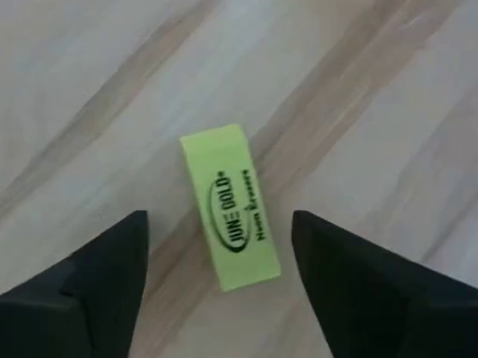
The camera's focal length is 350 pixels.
The depth at the yellow eraser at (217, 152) is 0.111 m.
Centering the claw on the yellow eraser means moving it 0.002 m left and 0.021 m up.
